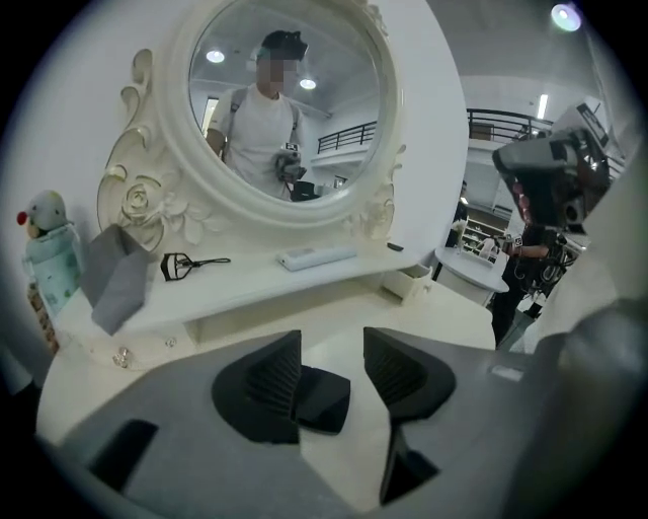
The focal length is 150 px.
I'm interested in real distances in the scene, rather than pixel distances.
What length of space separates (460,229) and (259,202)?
5.390 ft

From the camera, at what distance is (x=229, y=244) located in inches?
9.04

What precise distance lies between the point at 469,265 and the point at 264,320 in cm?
135.8

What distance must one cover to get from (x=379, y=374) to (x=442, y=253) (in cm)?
131.5

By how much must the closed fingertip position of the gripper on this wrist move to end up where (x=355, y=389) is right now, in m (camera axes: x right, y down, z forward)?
(0.026, 0.115, 0.048)

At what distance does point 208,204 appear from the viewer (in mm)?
186

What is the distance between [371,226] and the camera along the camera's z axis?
424 mm

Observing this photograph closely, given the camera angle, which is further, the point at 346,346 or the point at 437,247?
the point at 437,247

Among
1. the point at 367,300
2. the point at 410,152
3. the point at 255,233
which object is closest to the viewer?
the point at 255,233

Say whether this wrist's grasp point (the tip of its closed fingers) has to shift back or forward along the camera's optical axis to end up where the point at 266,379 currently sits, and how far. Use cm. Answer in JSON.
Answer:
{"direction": "back", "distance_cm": 5.0}

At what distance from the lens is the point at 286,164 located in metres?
0.59

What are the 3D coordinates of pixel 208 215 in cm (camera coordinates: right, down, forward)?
(-18.5, -6.4, 19.4)

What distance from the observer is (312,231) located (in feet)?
1.03

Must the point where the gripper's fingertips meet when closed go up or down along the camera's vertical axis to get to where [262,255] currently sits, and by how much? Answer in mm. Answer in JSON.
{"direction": "up", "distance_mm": 56}

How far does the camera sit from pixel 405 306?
34.6cm

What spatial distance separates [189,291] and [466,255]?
182.8 cm

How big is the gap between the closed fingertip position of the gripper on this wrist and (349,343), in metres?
0.15

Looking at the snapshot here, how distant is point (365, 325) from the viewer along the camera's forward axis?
0.27 metres

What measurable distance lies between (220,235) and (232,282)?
0.09m

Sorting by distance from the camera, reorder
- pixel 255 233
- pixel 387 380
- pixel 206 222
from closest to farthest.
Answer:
pixel 387 380, pixel 206 222, pixel 255 233

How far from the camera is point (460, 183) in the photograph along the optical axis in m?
1.14

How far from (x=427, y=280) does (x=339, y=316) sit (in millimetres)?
260

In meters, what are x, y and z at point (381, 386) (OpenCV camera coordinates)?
(0.031, 0.077, 0.072)

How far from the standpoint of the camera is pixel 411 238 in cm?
73.2

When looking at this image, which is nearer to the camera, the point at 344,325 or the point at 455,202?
the point at 344,325

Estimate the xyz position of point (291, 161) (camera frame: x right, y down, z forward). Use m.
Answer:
(-0.164, -0.411, 0.587)

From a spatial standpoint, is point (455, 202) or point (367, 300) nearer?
point (367, 300)
